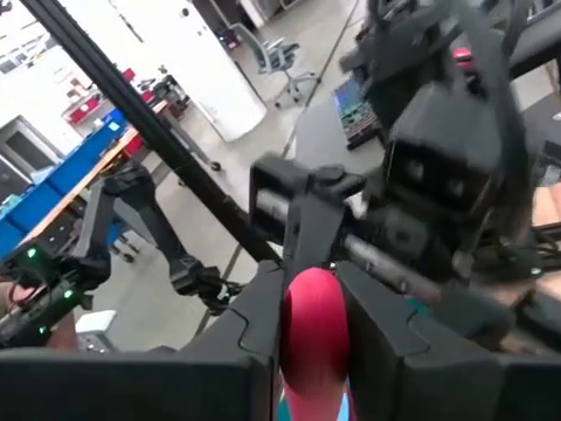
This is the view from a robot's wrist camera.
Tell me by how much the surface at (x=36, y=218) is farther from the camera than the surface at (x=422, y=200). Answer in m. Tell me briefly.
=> 2.58 m, approximately.
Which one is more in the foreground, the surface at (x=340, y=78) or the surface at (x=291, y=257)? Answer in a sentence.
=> The surface at (x=291, y=257) sits closer.
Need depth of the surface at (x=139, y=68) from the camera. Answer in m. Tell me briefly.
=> 5.14 m, roughly.
